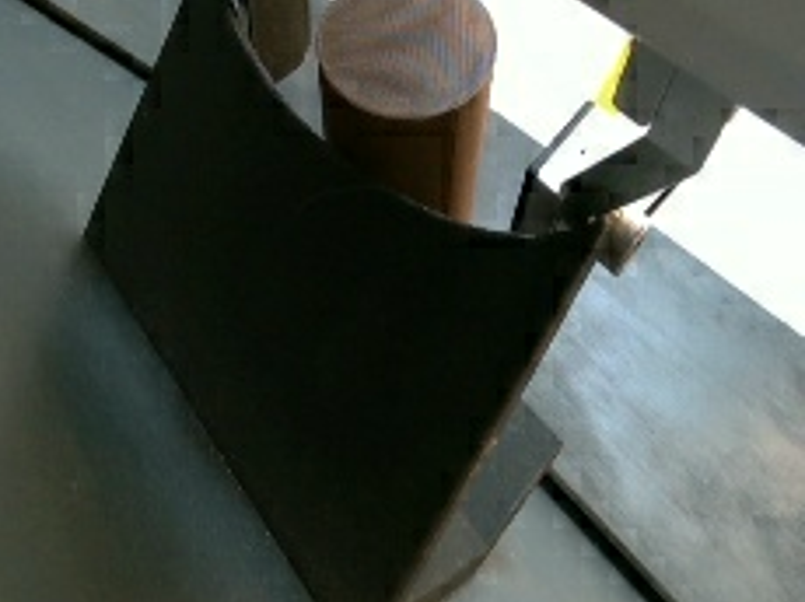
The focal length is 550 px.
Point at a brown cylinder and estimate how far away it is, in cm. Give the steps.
Position in the image: (404, 57)
Endpoints: (321, 75), (487, 103)
Apparent size = √((487 - 321)² + (103 - 75)²) = 168 px
True size ≈ 3.6 cm
Distance from the camera = focal length × true size / apparent size = 550 × 3.6 / 168 = 11.8 cm
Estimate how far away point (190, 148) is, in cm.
14.3
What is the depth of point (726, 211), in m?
0.437
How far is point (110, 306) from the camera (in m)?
0.141
